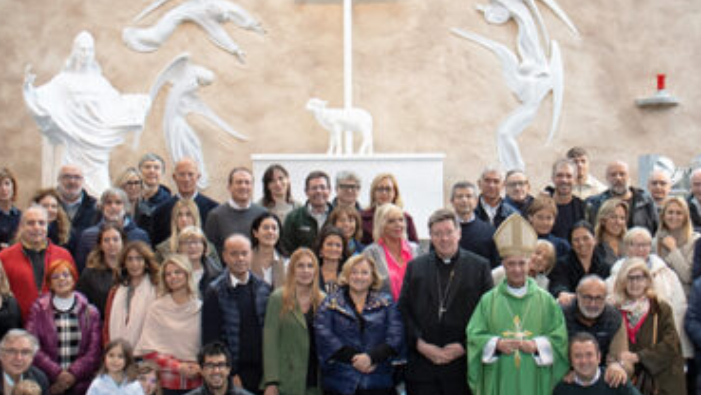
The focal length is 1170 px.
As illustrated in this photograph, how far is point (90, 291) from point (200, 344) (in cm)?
65

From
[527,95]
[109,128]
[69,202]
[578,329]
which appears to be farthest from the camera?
[527,95]

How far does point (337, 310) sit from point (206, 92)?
6418 mm

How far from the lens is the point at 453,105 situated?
11.1m

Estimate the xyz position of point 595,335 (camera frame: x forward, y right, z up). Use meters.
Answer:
(5.00, 1.05, -0.59)

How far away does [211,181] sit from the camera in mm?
11095

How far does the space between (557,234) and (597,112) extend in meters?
5.07

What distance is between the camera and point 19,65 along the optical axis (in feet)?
36.7

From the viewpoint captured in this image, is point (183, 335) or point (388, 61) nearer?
point (183, 335)

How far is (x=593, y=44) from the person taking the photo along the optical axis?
11.1m

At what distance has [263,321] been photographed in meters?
5.19

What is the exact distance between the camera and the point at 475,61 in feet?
36.5

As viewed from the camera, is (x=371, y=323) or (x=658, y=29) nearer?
(x=371, y=323)

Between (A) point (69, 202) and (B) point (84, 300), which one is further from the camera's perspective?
(A) point (69, 202)

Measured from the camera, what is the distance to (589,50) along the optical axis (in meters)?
11.1

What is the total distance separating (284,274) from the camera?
219 inches

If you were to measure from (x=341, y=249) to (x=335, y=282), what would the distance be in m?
0.14

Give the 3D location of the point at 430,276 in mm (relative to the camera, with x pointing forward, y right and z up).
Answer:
(5114, 349, -343)

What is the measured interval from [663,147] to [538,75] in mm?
1378

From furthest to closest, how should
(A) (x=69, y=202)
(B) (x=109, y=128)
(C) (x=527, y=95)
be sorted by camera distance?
(C) (x=527, y=95)
(B) (x=109, y=128)
(A) (x=69, y=202)

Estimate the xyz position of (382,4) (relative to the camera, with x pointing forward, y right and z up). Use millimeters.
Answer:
(11192, 312, 1861)

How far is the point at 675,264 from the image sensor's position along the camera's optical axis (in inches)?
225

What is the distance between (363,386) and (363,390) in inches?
0.8
